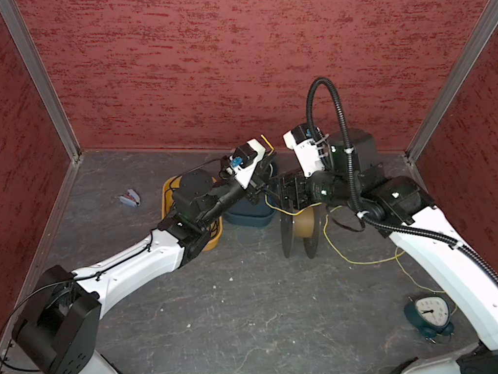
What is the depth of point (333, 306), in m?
0.90
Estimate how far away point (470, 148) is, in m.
0.98
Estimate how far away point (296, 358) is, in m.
0.82
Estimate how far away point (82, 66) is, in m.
1.02
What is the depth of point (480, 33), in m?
0.91
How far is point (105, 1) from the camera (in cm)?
87.1
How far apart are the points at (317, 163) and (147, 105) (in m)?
0.68
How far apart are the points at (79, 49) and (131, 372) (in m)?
0.84
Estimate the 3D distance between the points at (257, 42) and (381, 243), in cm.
66.1
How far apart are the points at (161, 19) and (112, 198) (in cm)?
54.6
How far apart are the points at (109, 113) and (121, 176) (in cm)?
20.9
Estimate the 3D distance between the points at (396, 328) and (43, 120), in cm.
114.6
